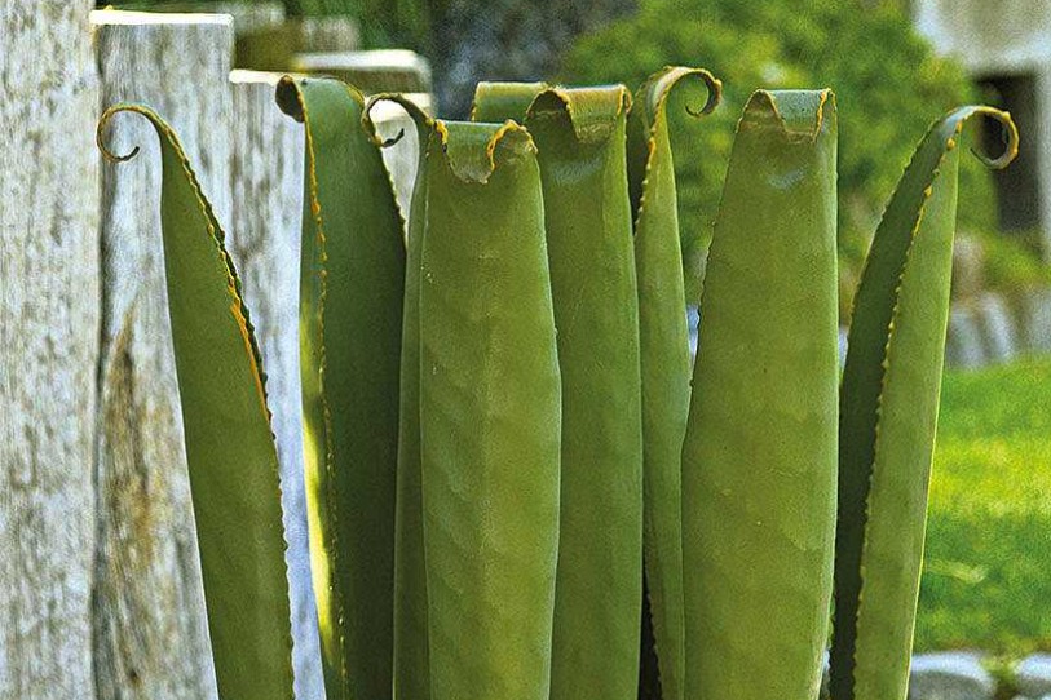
Calculate the distance from the green metal leaf at (591, 652) to the curled leaf tip at (584, 109). Answer in a sentence. As the crow flies, the green metal leaf at (591, 652) to the curled leaf tip at (584, 109) is 0.45 metres.
How far does the curled leaf tip at (584, 109) lie from the point of view of this shot? Answer in a sentence. As far as I can tell, the curled leaf tip at (584, 109) is 2.38 metres from the camera.
